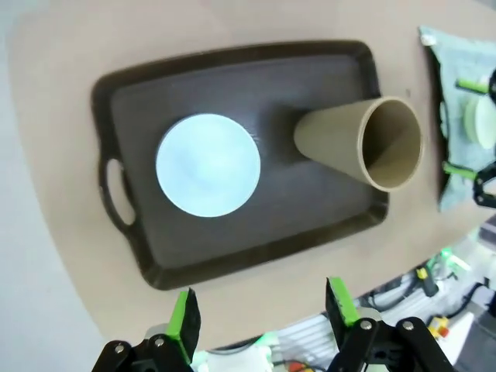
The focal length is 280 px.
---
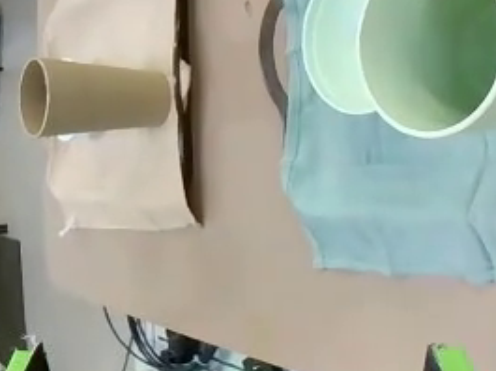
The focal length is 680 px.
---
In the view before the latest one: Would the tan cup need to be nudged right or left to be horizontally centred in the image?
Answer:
left
